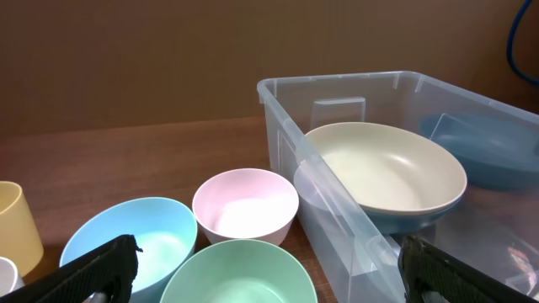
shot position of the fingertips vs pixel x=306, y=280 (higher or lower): higher
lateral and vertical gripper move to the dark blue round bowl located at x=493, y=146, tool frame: right 28.0 centimeters / down 7.0 centimeters
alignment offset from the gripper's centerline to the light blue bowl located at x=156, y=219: left 13.1 centimeters / down 13.5 centimeters
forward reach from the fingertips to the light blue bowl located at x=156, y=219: 17.7 centimeters
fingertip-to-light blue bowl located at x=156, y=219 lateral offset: left 13.1 centimeters
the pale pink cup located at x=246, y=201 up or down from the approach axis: down
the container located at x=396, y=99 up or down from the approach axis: down
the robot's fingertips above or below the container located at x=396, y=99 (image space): below
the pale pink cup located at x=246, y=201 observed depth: 36.0 centimeters
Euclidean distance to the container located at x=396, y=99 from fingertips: 44.9 centimeters
